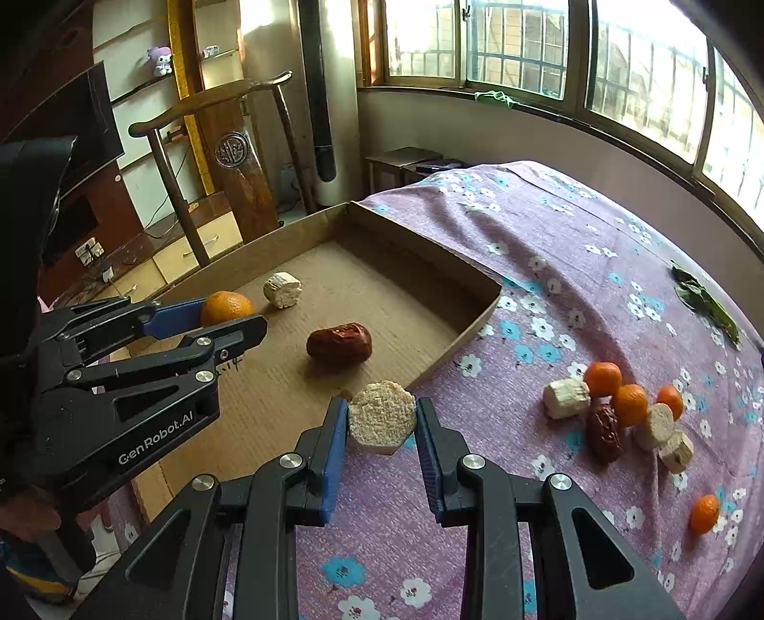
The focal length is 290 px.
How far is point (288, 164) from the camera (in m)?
1.77
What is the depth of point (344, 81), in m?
1.30
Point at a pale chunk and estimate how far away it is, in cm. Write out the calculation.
Pixel: (380, 414)
Edges: (382, 381), (382, 454)
Size in the image = 454 - 381 = 73 px
Real size ~ 3.0 cm
Distance = focal length * real size / size in the image = 290 * 3.0 / 73 = 11.9 cm
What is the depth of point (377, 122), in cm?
158.4
